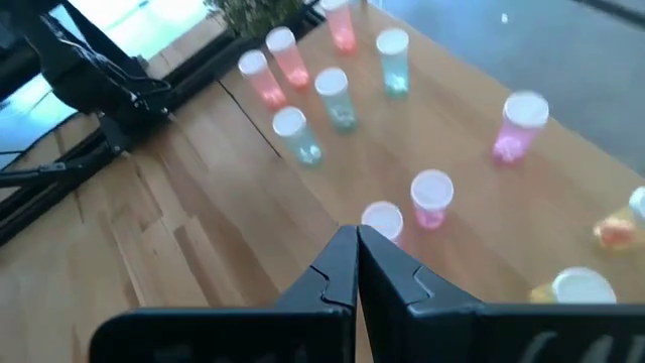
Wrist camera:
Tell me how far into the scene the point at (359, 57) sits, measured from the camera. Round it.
35 centimeters
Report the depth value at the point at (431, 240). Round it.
26 centimeters
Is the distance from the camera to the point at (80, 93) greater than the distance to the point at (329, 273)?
Yes
